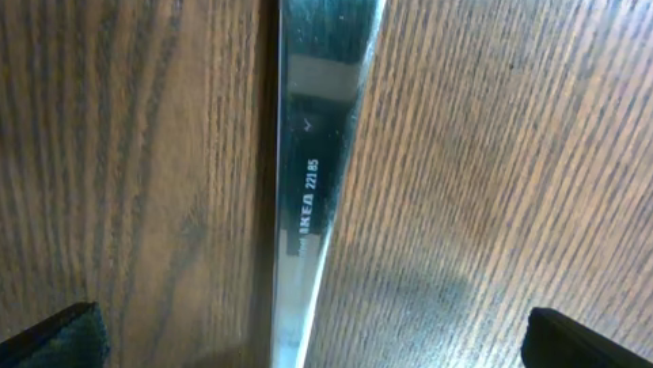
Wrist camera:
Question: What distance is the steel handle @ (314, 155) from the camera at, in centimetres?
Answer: Around 9.0 centimetres.

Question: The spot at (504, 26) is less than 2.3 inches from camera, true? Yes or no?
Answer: no

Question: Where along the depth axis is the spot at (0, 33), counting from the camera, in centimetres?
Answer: The spot at (0, 33) sits about 8.1 centimetres away.

